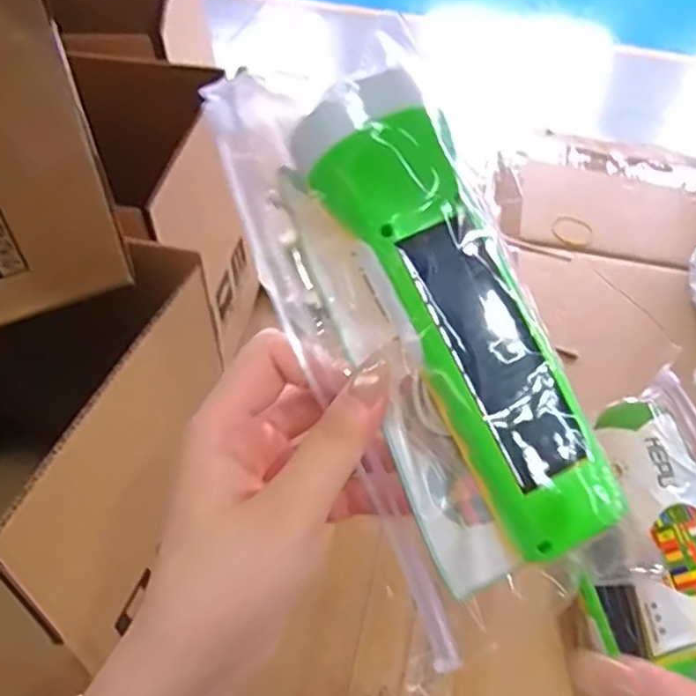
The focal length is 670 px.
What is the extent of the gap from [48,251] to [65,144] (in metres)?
0.049

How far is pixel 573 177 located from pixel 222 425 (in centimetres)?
72.1

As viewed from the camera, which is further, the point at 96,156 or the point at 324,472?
the point at 96,156

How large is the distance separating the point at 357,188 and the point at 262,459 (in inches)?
3.90

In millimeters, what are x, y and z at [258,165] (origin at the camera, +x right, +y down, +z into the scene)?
(-30, -63, 248)

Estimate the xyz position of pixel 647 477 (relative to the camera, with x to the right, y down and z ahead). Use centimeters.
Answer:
(18.8, 8.2, 39.5)

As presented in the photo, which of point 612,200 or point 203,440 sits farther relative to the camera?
point 612,200

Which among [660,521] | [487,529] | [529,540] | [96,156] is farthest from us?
[660,521]

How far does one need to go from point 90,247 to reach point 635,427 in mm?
335

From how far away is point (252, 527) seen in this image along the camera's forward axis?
218 millimetres

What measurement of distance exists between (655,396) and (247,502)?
1.146 ft

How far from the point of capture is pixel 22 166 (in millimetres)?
282

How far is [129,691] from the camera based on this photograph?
216mm

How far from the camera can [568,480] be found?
0.212 metres

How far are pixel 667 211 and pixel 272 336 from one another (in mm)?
694

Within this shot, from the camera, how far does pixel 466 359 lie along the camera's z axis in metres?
0.218

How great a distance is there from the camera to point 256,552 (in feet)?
0.704

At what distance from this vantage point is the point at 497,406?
0.217m

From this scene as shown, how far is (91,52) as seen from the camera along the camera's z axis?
52.5cm

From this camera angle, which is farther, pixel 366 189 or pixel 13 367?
pixel 13 367

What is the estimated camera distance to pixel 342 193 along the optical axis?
0.228 metres

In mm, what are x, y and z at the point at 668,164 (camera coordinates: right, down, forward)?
(411, -234, 834)

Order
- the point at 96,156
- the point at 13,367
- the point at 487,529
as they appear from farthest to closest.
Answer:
the point at 13,367, the point at 96,156, the point at 487,529
